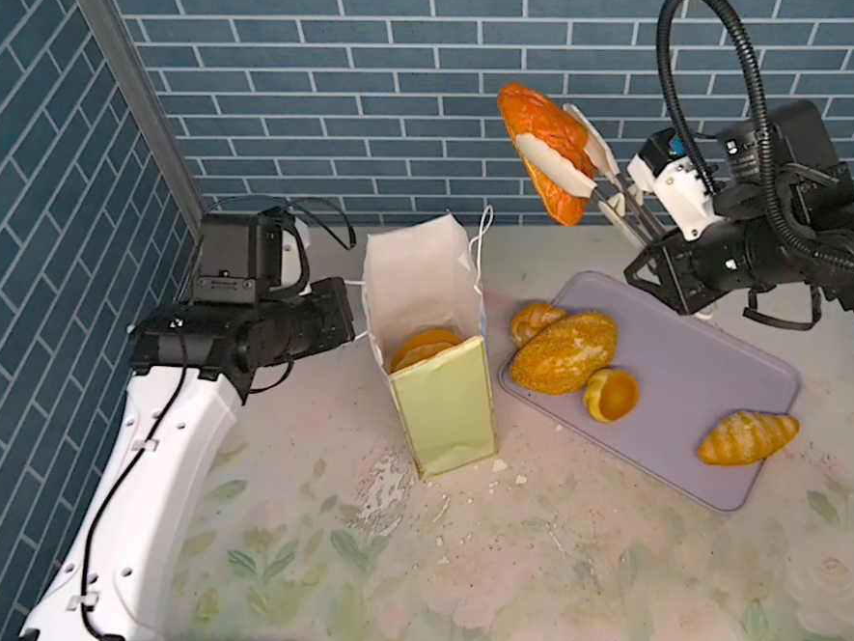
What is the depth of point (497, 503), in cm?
92.5
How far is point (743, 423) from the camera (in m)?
0.944
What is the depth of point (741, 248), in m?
0.552
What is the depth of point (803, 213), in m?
0.477
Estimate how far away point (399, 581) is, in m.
0.859
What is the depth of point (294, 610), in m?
0.841
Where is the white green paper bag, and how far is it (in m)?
(424, 276), 0.932 m
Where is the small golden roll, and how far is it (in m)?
(528, 322), 1.043 m
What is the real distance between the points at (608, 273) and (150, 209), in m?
0.740
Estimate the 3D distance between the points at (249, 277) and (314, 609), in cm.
47.2
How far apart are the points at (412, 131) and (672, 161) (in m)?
0.644
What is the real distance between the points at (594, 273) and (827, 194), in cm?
70.5
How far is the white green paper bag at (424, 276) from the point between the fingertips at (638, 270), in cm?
34.4
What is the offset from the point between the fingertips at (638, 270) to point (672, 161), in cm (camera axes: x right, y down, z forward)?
1.0, -8.6, -10.3
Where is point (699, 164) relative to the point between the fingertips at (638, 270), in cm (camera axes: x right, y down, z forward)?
3.1, -8.3, -10.9
